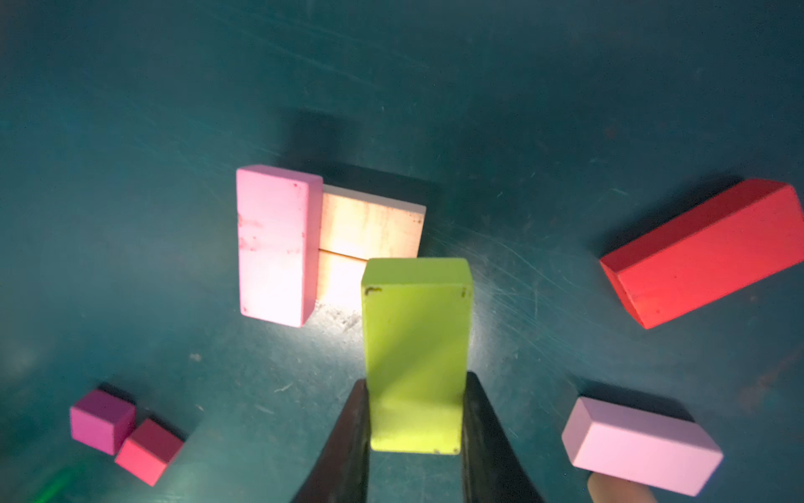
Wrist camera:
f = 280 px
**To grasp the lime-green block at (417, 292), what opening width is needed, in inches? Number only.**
1.1

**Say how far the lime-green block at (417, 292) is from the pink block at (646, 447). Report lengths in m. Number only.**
0.152

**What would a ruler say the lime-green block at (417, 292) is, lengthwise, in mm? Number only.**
58

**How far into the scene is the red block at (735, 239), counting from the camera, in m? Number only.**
0.102

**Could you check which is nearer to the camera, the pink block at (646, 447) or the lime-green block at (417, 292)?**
lime-green block

